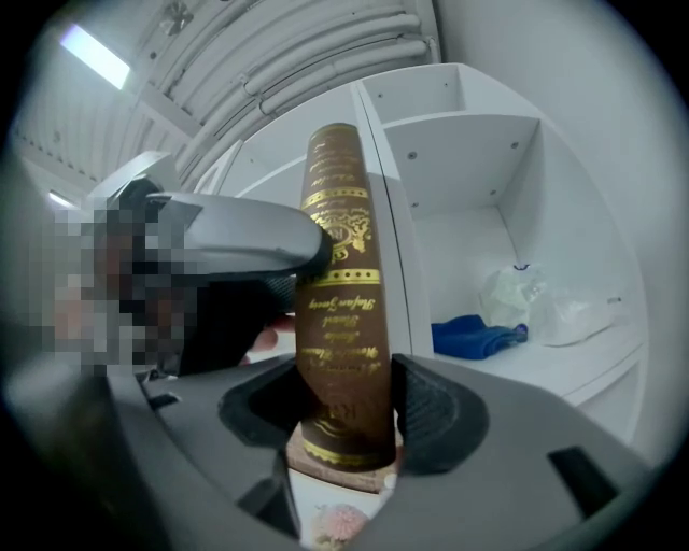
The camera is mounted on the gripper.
the book at <342, 281> z-depth - 7.9 cm
depth of the surface at <315, 316> - 7.7 cm
the surface at <366, 378> distance from lens - 6.7 cm
the surface at <366, 292> distance to camera - 7.7 cm
spatial distance the surface at <346, 168> to the book at <342, 281> - 7.4 cm
the surface at <380, 234> vs the surface at <432, 370> farther - the surface at <380, 234>
